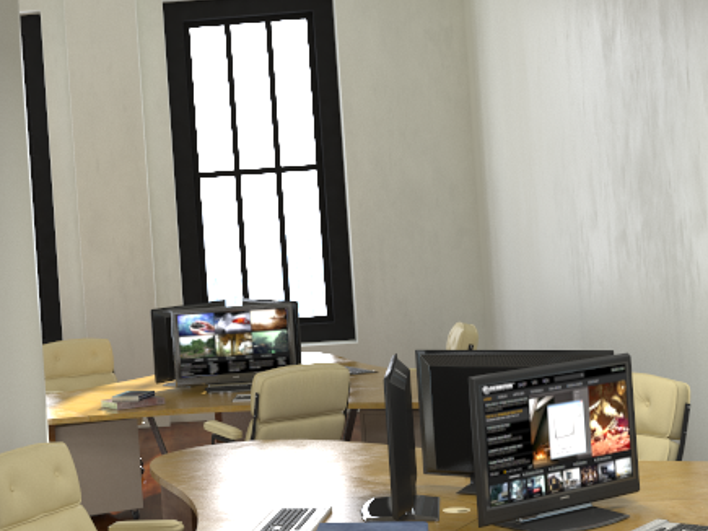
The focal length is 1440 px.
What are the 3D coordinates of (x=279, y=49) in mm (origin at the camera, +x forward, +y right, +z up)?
(21456, -1107, 3183)

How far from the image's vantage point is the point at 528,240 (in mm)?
11855

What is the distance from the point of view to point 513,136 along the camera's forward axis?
39.6ft

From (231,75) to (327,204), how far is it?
1.53 metres

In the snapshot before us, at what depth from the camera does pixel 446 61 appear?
539 inches

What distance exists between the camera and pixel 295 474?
6430 mm

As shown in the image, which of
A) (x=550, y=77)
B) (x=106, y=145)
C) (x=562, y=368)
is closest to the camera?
(x=562, y=368)

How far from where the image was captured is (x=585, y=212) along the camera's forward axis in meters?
10.1

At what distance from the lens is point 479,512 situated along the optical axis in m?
5.07

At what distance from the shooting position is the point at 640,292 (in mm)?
9084

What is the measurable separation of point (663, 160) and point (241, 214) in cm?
602

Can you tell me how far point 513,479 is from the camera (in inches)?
203

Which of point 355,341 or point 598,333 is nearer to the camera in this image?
point 598,333

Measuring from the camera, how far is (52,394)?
32.2 ft

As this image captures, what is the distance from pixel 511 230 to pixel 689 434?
4.19 m

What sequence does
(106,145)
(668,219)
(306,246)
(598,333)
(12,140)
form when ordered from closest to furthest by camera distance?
1. (12,140)
2. (668,219)
3. (598,333)
4. (106,145)
5. (306,246)

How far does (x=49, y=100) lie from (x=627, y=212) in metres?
6.16

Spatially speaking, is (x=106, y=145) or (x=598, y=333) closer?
(x=598, y=333)

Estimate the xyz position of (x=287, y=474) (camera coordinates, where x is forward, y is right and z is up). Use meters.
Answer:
(6.44, -0.30, -0.92)

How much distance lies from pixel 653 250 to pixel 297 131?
43.2 ft

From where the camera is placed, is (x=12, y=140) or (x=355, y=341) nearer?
(x=12, y=140)

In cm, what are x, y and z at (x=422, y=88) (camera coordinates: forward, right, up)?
(1369, 60, 163)

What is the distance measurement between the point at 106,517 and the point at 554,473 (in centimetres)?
466
